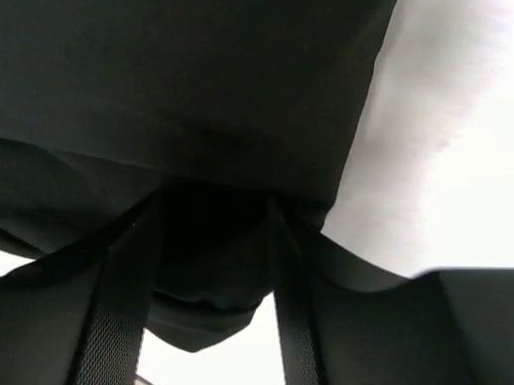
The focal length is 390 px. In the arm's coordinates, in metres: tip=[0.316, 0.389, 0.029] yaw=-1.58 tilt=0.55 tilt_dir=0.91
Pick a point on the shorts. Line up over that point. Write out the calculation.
Shorts: pixel (161, 32)
Going straight down, the gripper lands at: (214, 200)
Gap right in the image ≈ -0.011 m
Gap up in the image ≈ 0.064 m
Image right, in the arm's axes = (cos(yaw), sin(yaw)) = (cos(-1.58), sin(-1.58)) = (-0.009, -1.000)
Image up, in the arm's axes = (-sin(yaw), cos(yaw)) = (1.000, -0.009)
Move = gap right × image right + gap up × image up = -0.011 × (-0.009, -1.000) + 0.064 × (1.000, -0.009) = (0.064, 0.010) m
Target = tip + move = (0.316, 0.389) + (0.064, 0.010) = (0.380, 0.399) m
Distance to move = √(0.064² + 0.010²) = 0.065 m
Lined up before moving (within 0.02 m)? 0.065 ≥ 0.02, so no
